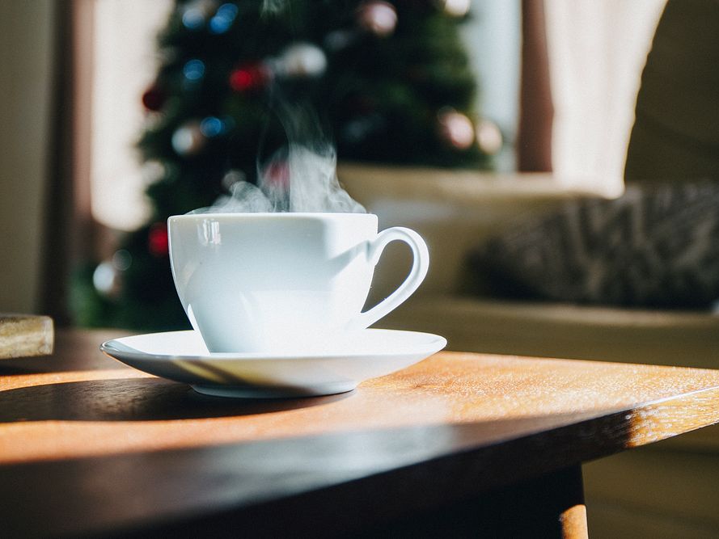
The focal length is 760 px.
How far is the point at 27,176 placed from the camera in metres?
3.11

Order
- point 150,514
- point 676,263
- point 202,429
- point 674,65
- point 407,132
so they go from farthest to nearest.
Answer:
point 407,132
point 674,65
point 676,263
point 202,429
point 150,514

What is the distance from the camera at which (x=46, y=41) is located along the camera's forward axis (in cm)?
312

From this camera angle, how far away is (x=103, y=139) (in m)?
3.39

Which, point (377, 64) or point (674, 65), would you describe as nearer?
point (674, 65)

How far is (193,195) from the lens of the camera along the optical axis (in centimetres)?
251

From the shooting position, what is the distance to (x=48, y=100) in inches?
124

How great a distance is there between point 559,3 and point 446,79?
0.51 m

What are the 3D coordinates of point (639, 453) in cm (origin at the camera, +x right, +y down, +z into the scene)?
(35, 23, 95)

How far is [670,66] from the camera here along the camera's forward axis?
1702 millimetres

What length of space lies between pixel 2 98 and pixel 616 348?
2.82 metres

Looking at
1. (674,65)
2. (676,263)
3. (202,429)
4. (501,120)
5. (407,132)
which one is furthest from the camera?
(501,120)

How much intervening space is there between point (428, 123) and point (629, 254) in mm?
1367

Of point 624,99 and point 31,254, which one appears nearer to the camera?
point 624,99

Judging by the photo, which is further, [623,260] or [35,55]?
[35,55]

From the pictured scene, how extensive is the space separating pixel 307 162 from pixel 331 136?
0.12 metres

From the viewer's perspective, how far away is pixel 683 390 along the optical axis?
437 millimetres

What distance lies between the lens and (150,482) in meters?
0.27

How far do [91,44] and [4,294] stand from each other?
1.12 metres

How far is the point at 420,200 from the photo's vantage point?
1.58 meters

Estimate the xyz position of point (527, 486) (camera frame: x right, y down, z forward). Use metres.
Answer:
(0.10, 0.13, 0.45)

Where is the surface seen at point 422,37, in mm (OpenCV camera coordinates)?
(220, -811, 2672)

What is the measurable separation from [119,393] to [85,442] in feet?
0.44
